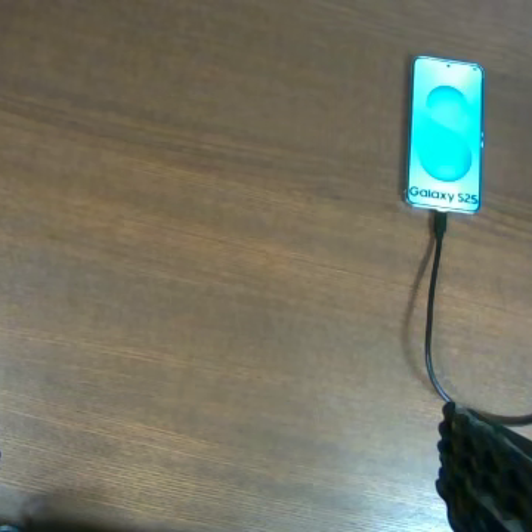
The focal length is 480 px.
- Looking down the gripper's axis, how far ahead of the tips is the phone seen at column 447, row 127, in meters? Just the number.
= 0.384
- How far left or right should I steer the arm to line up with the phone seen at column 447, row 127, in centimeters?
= right by 21.1
